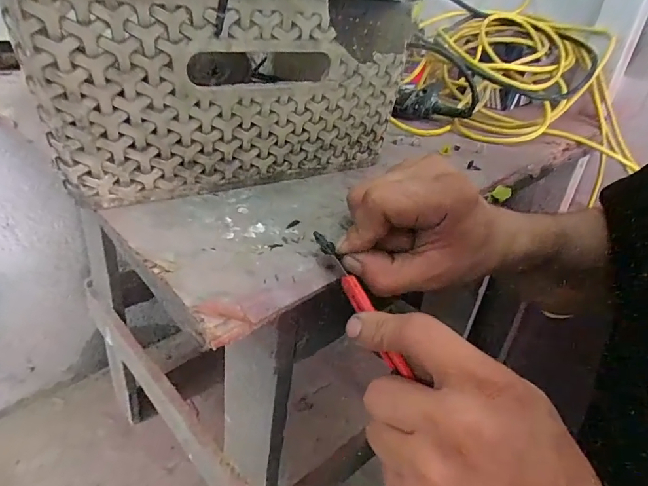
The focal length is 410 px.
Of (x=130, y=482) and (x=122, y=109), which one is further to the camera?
(x=130, y=482)

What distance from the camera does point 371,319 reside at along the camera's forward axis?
220mm

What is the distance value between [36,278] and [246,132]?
27.90 inches

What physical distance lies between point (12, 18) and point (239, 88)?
121mm

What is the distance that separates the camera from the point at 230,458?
0.489m

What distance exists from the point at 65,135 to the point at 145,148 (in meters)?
0.044

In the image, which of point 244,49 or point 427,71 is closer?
point 244,49

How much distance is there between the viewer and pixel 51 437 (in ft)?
2.743

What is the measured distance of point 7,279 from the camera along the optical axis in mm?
754

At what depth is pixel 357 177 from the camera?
356mm

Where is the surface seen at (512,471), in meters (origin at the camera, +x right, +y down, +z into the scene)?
(0.079, 0.096, 0.173)

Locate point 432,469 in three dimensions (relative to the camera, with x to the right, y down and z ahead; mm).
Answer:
(48, 100, 182)

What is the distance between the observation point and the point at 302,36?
0.284 metres

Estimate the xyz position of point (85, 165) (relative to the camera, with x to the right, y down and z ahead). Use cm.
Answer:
(-14.8, -4.8, 25.5)

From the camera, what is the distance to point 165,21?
23.4 centimetres

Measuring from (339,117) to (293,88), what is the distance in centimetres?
5.2

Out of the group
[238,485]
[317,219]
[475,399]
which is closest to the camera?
[475,399]

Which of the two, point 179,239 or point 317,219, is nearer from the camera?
point 179,239

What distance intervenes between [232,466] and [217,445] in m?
0.034

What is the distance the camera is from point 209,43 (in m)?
0.251

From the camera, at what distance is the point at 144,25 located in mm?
231

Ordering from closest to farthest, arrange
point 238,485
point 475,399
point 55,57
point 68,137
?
1. point 475,399
2. point 55,57
3. point 68,137
4. point 238,485
